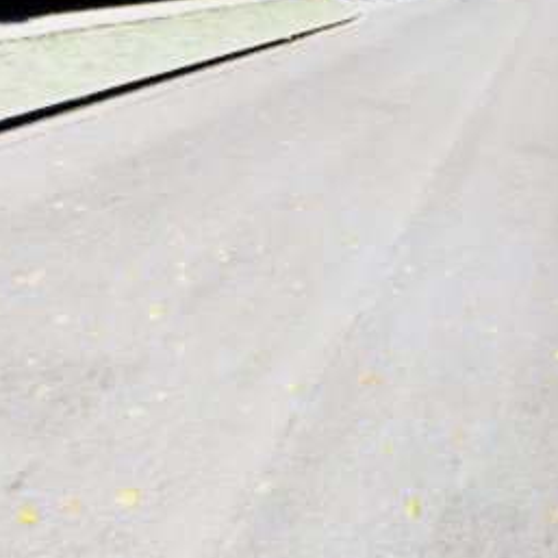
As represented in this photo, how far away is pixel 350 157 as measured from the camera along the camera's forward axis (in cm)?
885

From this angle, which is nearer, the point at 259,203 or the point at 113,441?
the point at 113,441

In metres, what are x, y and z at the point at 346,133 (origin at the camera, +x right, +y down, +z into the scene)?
(0.95, -2.07, 9.67)

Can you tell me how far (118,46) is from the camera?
1132cm

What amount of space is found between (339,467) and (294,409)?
1.74 ft

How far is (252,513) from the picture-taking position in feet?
13.1

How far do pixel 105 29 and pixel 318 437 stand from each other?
9.82 meters

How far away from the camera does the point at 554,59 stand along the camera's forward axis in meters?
19.3

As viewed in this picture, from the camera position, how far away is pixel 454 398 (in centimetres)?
496

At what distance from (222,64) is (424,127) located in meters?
3.76

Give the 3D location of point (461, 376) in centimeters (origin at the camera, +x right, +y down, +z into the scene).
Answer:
(135, 70, 518)

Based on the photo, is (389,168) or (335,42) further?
(335,42)

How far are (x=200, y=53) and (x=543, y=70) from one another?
10.1m

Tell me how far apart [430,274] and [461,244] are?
861 millimetres

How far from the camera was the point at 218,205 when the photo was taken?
7.10m

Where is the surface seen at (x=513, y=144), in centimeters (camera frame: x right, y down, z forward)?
(376, -214, 1057)

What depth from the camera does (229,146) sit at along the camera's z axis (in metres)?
8.54

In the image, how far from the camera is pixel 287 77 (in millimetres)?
11907

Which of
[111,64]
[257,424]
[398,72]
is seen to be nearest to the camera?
[257,424]

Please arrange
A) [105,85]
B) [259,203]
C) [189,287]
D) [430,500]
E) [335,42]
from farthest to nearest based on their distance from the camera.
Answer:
[335,42] → [105,85] → [259,203] → [189,287] → [430,500]

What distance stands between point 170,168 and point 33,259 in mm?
2228

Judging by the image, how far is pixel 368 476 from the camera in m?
4.28

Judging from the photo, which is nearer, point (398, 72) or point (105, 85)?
point (105, 85)
